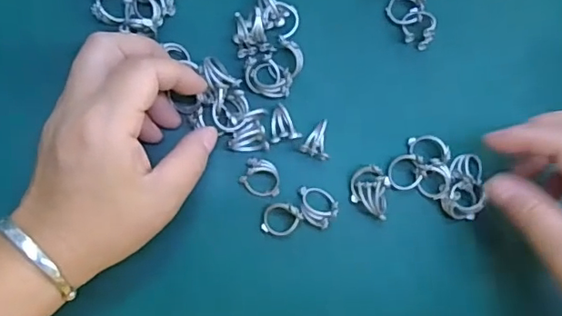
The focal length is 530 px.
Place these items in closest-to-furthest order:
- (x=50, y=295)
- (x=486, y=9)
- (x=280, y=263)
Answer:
(x=50, y=295) → (x=280, y=263) → (x=486, y=9)

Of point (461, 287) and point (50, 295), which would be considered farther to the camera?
point (461, 287)

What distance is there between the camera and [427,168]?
32.2 centimetres

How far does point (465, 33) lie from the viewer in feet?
1.126

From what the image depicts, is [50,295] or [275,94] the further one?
[275,94]

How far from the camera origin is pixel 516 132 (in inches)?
11.38

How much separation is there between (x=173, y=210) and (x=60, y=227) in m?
0.052

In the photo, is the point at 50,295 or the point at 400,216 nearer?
the point at 50,295

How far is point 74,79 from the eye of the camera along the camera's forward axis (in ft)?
0.839

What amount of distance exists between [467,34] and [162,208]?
0.733 feet

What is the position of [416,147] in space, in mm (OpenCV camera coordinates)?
(84, -6, 329)

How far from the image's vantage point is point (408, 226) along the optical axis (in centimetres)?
32.7

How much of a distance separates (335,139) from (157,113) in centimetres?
10.7

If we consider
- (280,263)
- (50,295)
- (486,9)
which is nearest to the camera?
(50,295)

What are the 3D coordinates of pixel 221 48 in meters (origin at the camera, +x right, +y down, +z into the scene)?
(-0.035, -0.065, 0.316)

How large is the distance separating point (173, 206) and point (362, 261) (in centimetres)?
12.5

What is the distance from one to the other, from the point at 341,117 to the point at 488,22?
119 mm

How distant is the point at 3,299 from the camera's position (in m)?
0.230

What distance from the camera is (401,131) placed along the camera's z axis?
0.333 metres

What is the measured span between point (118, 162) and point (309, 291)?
13.9cm

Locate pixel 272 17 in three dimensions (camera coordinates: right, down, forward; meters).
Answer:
(-0.005, -0.083, 0.315)

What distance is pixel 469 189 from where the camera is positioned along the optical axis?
32.7 centimetres

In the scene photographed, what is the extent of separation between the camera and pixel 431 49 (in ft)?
1.107
